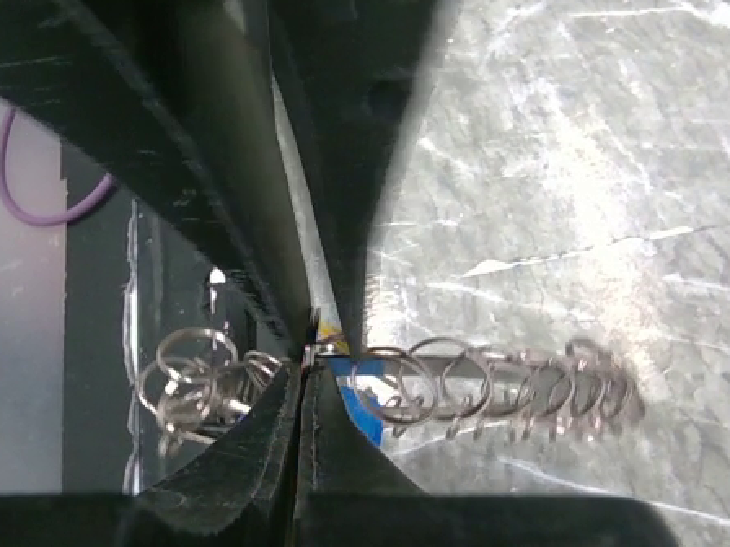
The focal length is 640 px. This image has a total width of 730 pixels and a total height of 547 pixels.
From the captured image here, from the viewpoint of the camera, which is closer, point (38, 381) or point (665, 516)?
point (665, 516)

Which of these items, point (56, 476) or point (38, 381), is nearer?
point (56, 476)

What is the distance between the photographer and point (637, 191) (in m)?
0.34

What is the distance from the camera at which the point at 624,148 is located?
0.34m

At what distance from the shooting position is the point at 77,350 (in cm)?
39.7

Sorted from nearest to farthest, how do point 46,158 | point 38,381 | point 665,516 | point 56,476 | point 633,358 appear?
point 665,516 < point 633,358 < point 56,476 < point 38,381 < point 46,158

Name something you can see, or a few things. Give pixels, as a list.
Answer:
- blue-headed key (362, 404)

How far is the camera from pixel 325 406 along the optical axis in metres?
0.11

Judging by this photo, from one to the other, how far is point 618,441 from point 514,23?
0.798ft

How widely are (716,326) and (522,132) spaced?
0.14 metres

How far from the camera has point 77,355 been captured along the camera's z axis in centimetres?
39.6

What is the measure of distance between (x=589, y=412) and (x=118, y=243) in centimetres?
30.2

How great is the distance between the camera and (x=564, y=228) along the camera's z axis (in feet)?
1.12

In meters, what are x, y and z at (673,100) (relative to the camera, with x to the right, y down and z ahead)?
(0.161, -0.090, 0.346)

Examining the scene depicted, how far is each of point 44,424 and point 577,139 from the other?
359 millimetres

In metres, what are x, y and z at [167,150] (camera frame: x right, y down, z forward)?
(-0.026, -0.016, 0.082)

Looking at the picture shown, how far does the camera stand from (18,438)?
0.39m

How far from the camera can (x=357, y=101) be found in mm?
79
